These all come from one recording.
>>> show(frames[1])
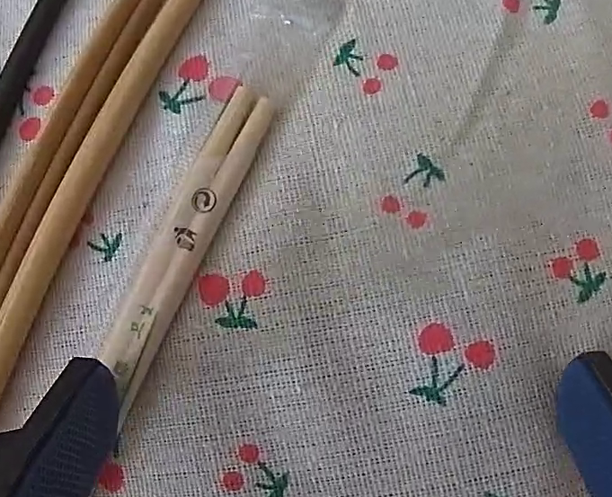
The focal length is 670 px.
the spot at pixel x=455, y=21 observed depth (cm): 13.3
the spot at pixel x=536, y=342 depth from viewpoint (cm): 11.9
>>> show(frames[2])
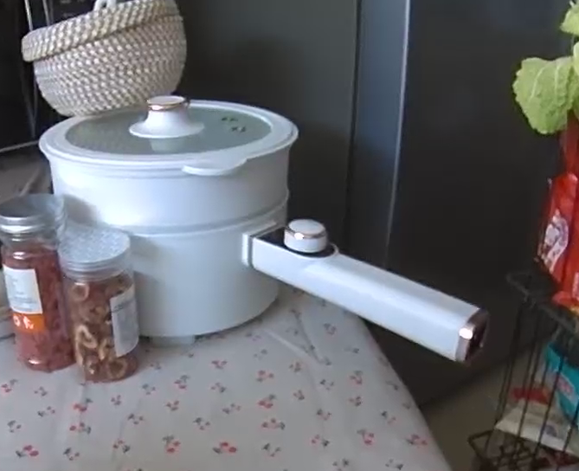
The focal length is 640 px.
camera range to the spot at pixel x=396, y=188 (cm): 74.5
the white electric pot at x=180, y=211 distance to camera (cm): 52.5
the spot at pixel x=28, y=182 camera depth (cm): 81.5
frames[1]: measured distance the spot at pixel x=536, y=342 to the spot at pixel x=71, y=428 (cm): 8.2
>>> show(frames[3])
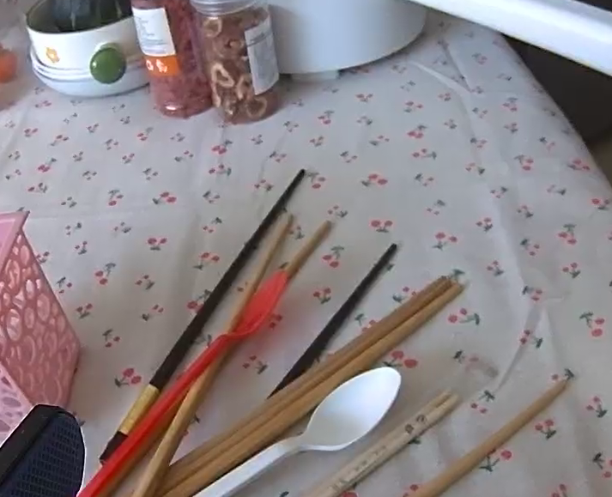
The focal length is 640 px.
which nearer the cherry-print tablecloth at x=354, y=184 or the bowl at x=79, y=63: cherry-print tablecloth
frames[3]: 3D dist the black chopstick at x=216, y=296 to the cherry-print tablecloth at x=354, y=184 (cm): 13.2
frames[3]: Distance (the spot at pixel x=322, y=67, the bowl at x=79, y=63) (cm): 21.8
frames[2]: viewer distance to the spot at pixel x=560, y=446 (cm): 53.9
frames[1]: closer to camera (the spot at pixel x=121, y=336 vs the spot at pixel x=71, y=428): spot at pixel x=71, y=428
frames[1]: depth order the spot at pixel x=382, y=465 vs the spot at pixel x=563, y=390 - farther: spot at pixel x=382, y=465
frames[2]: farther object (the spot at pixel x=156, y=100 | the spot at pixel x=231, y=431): spot at pixel x=156, y=100
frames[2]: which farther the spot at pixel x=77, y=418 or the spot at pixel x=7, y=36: spot at pixel x=7, y=36
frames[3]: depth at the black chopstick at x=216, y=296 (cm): 38.6
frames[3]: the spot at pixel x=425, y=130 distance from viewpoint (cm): 48.8
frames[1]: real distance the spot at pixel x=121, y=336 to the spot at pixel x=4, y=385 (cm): 3.0
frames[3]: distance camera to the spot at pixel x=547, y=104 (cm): 50.1
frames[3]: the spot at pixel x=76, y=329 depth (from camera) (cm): 38.2
